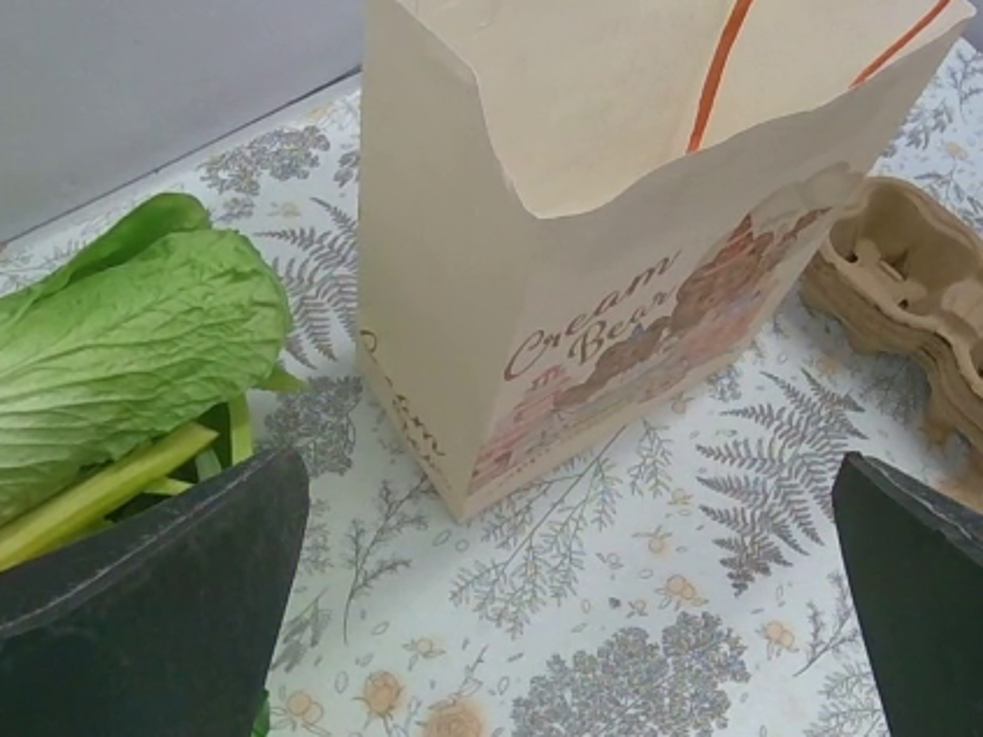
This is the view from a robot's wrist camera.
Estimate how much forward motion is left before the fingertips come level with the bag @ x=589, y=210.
Still 12.4 centimeters.
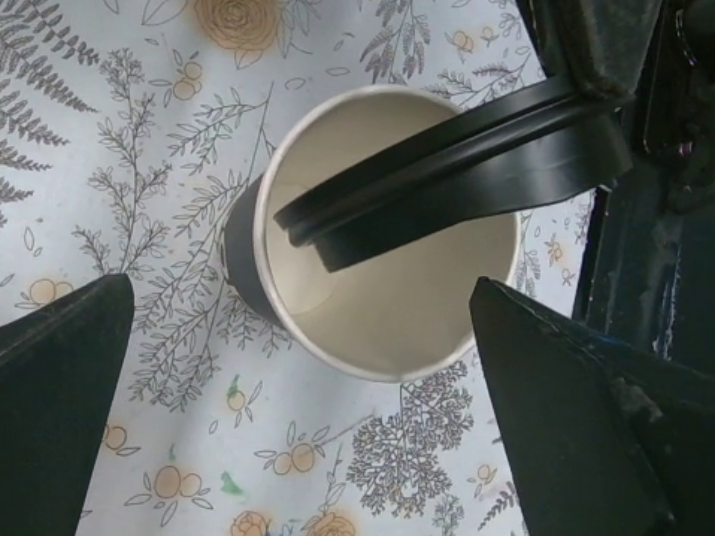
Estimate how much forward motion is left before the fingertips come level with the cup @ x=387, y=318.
Still 2.9 centimeters.
